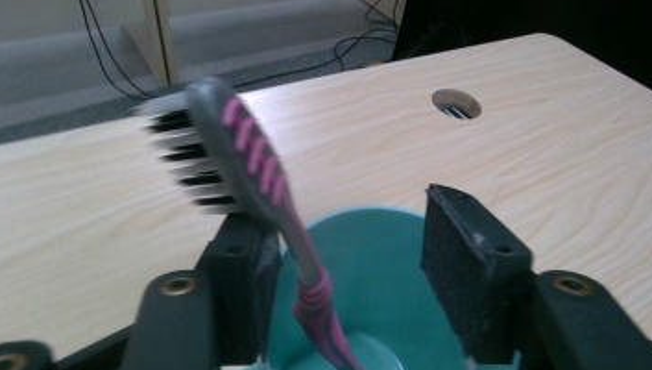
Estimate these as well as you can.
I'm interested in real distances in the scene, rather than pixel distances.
Measure how far the spot at pixel (212, 6) and the spot at pixel (347, 271) are from each other. 138.3 cm.
Q: distance between the mug located at (384, 341) and the spot at pixel (137, 120)? 25.4 cm.
is the spot at pixel (137, 120) further away than 50 cm from cam No.
